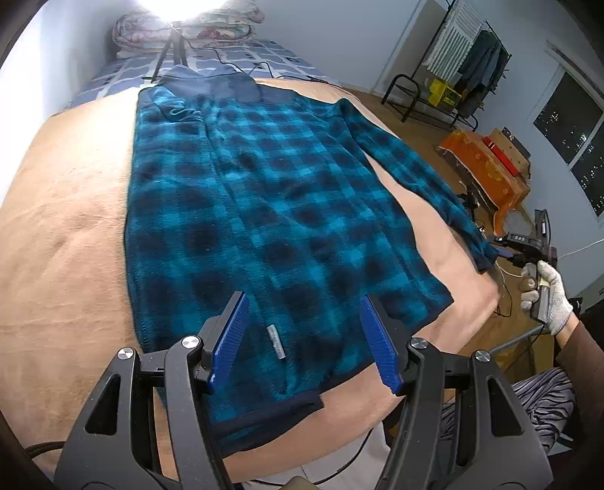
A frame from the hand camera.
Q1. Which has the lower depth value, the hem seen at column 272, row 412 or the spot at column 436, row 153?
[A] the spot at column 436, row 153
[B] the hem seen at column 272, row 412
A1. [B] the hem seen at column 272, row 412

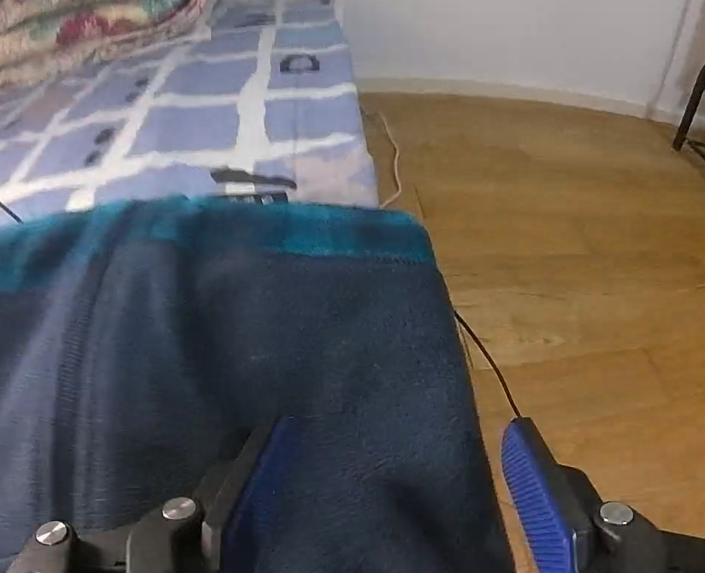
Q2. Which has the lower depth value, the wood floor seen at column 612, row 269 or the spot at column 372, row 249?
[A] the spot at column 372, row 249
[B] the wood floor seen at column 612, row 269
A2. [A] the spot at column 372, row 249

